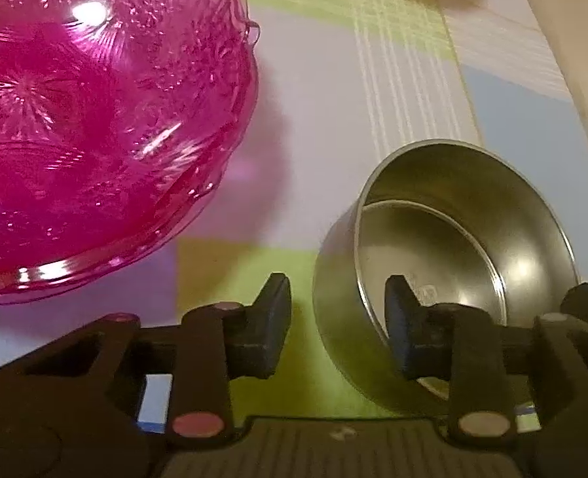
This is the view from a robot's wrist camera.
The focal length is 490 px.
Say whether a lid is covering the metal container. No
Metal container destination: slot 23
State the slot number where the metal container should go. 23
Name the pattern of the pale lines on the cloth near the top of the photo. Thin stripes
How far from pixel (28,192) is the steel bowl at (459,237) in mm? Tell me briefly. Around 183 mm.
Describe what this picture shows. A dark gripper reaches over a round metal container, with a shiny pink dish beside it on a multicoloured patterned cloth.
